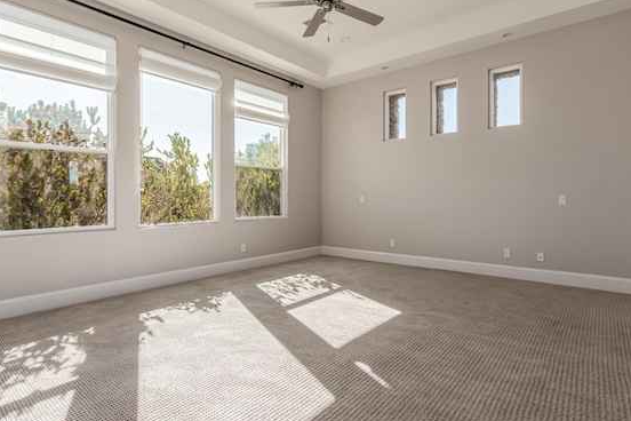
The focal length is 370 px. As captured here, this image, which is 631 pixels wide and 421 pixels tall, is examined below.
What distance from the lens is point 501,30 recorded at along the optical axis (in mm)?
4662

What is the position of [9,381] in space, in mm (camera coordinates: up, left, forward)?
(-1007, 1805, 2184)

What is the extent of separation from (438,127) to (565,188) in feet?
6.24

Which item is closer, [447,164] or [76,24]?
[76,24]

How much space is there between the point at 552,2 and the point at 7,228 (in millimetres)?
6118

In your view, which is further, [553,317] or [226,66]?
[226,66]

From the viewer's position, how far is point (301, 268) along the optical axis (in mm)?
5711

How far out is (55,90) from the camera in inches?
144

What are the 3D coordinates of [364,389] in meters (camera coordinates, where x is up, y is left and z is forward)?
(-1.01, -0.27, 2.15)

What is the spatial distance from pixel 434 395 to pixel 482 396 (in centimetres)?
26

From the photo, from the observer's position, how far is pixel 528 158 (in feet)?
16.1

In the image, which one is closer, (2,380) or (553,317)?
(2,380)

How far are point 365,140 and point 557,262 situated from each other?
3343 millimetres

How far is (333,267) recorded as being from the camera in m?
5.83

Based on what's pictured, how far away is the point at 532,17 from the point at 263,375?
4.82m

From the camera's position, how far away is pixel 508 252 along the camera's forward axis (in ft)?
16.7

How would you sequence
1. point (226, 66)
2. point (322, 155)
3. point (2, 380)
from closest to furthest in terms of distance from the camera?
point (2, 380) → point (226, 66) → point (322, 155)

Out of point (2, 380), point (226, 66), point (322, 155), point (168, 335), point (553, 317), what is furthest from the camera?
point (322, 155)

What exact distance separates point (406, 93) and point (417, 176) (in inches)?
53.2

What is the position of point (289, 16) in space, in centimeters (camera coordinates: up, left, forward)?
(249, 33, 477)

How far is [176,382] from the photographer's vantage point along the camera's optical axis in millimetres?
2201

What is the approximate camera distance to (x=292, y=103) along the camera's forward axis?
21.1 ft

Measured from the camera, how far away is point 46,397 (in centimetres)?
202
